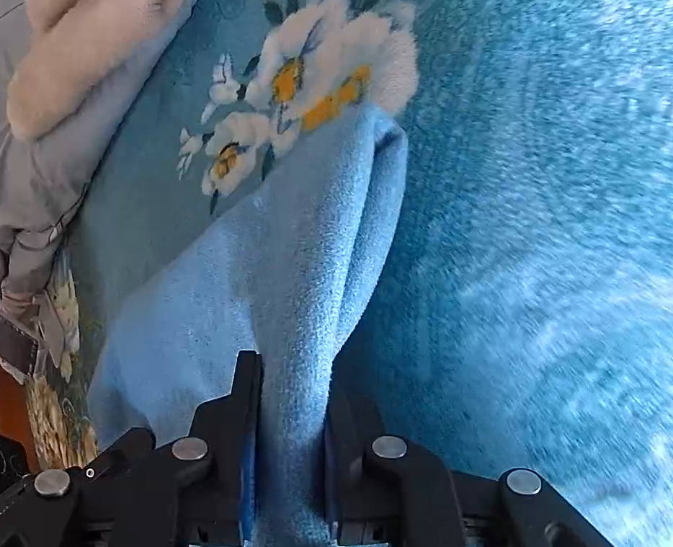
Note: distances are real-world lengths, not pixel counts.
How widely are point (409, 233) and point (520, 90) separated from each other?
0.231ft

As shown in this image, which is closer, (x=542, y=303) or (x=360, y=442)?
(x=360, y=442)

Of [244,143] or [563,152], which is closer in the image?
[563,152]

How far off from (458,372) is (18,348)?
0.552m

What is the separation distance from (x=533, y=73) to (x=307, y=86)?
116 millimetres

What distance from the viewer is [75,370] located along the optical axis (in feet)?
1.537

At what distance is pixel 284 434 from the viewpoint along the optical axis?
0.092 m

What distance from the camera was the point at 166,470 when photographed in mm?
68

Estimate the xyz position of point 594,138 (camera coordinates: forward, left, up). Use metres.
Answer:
(0.122, -0.086, 0.042)

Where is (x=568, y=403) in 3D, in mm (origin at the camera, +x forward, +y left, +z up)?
(129, -78, -44)

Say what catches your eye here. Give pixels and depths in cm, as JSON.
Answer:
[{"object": "floral bed cover", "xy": [571, 115], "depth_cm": 12.7}]

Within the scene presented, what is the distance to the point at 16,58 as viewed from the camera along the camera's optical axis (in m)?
0.563

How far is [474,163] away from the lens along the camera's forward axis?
15.4 cm

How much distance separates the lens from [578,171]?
0.418 feet

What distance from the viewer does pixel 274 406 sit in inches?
3.80

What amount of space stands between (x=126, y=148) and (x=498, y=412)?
35.7 cm

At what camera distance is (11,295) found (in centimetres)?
53.0

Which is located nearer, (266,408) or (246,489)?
(246,489)
